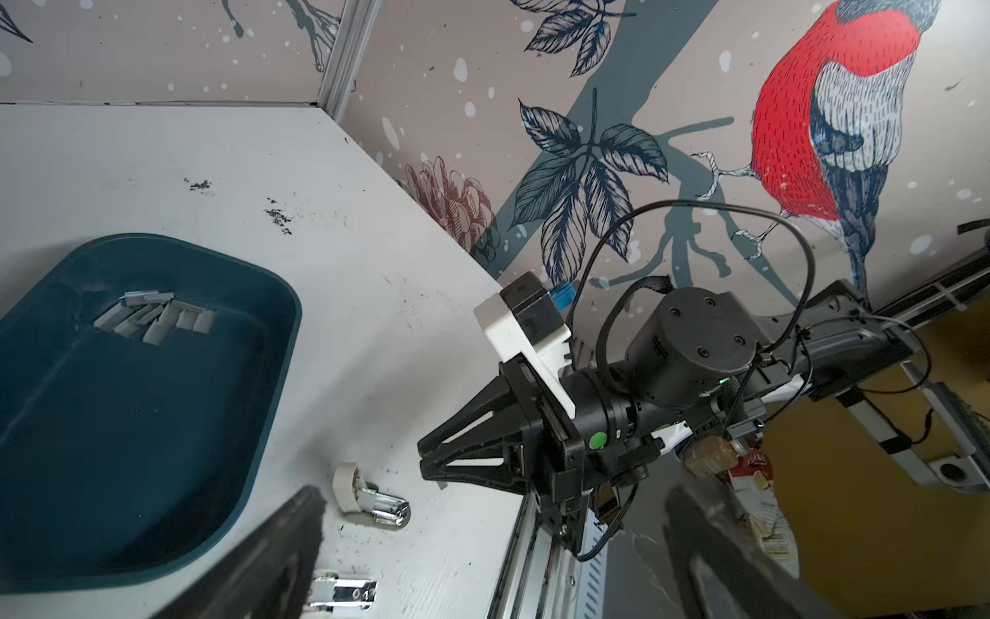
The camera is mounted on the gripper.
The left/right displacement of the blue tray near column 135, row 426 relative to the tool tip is 282 millimetres to the left.
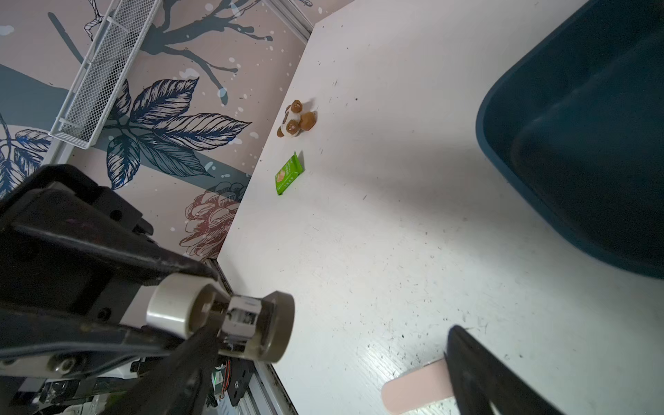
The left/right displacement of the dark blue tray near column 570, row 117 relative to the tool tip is 209 millimetres to the right.
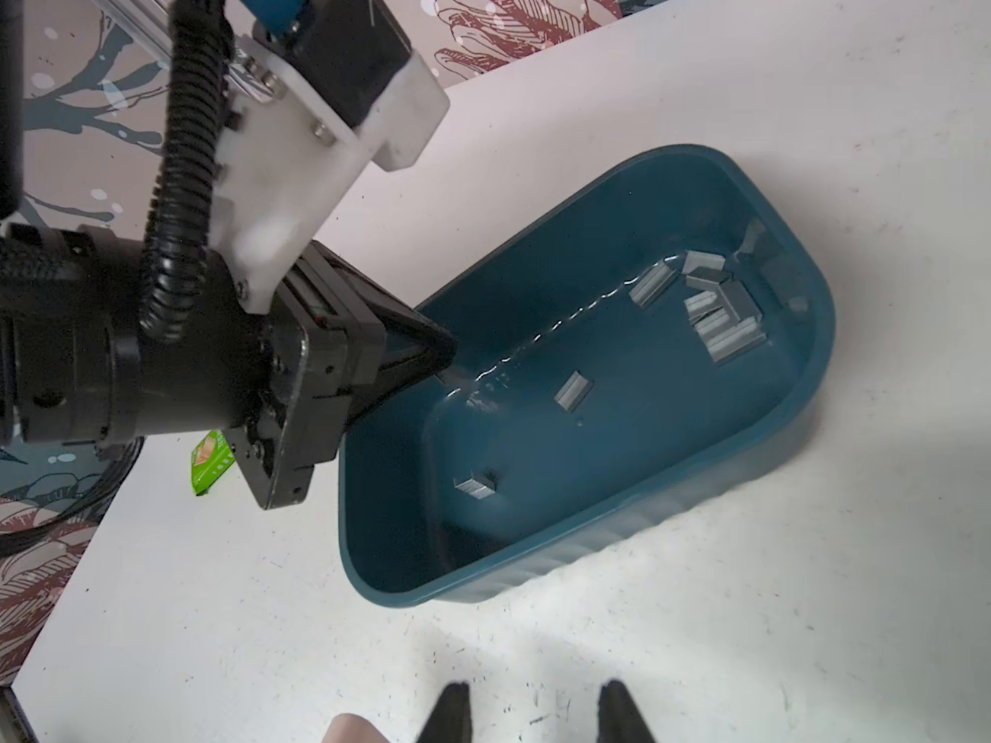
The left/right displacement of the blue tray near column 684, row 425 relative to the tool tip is 79 millimetres to the right.
